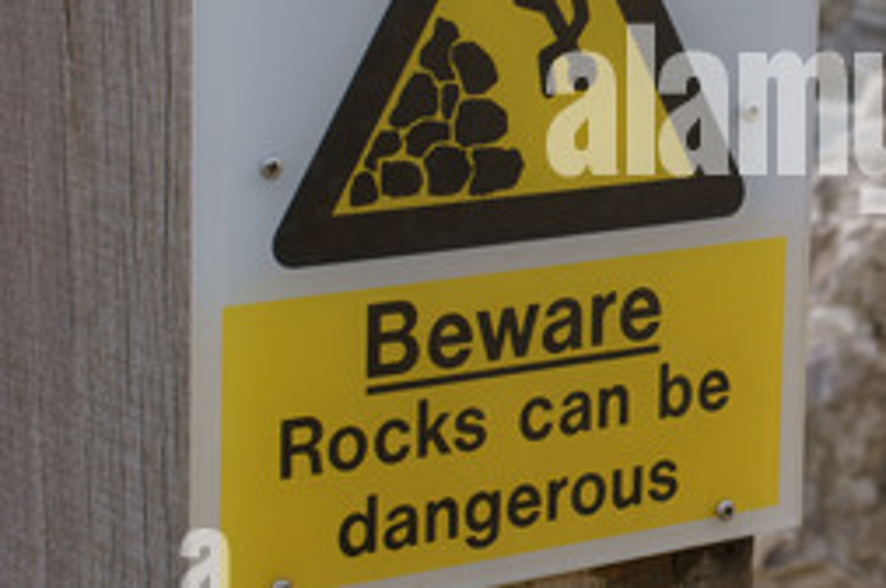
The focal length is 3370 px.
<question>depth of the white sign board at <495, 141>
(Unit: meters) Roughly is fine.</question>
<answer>1.49 m from the camera.</answer>
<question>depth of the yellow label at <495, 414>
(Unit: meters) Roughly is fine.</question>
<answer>1.54 m from the camera.</answer>
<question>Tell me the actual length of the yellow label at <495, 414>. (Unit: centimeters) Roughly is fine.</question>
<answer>It comes to about 26 cm.</answer>
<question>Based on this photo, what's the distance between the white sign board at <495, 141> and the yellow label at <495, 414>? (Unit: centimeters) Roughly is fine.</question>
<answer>The distance is about 13 cm.</answer>
